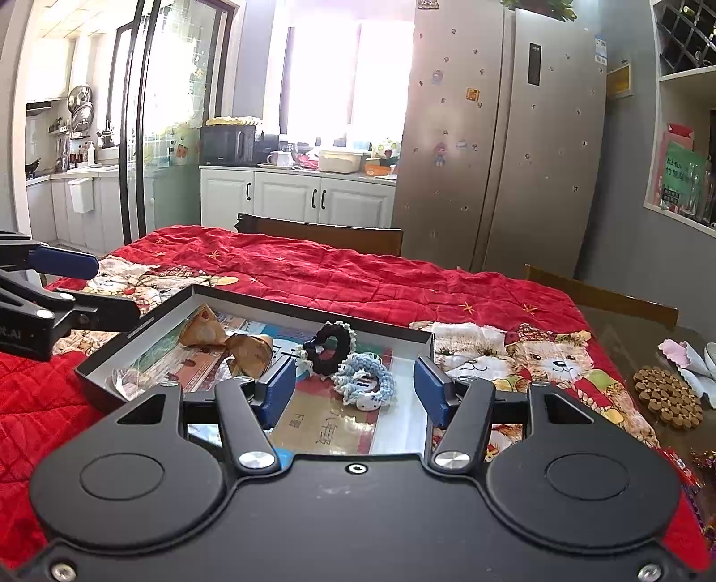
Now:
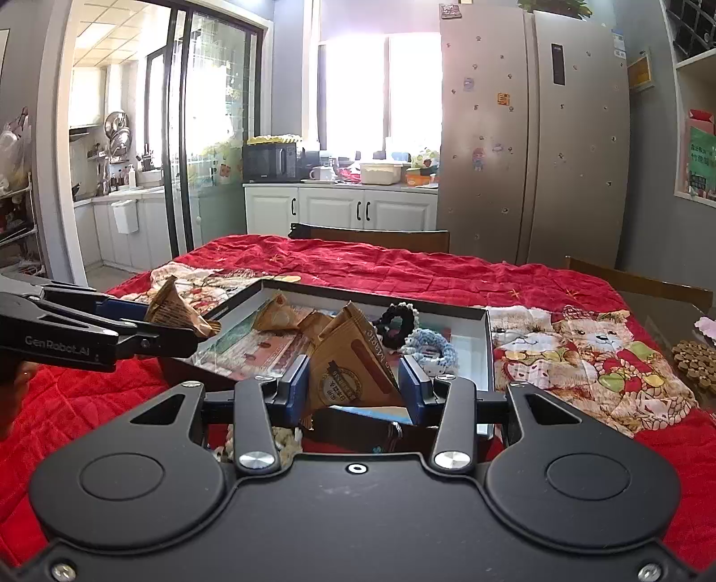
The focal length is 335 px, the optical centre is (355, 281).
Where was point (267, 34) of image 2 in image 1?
[238, 12]
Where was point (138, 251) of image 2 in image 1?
[92, 232]
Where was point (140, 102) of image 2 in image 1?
[105, 77]
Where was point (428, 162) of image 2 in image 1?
[388, 153]
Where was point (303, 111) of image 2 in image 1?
[266, 93]
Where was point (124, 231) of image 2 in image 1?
[79, 210]
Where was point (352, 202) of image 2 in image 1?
[308, 190]
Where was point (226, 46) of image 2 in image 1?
[194, 23]
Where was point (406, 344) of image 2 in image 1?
[339, 371]
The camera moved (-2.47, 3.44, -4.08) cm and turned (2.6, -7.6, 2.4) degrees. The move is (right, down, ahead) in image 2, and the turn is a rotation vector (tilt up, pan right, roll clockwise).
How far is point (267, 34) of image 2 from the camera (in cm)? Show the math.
In image 1: (238, 12)
Lens distortion: too large to triangulate
Depth by eye ≈ 203.4 cm
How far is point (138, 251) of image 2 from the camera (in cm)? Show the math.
In image 1: (92, 232)
Lens distortion: too large to triangulate
Depth by eye ≈ 259.3 cm
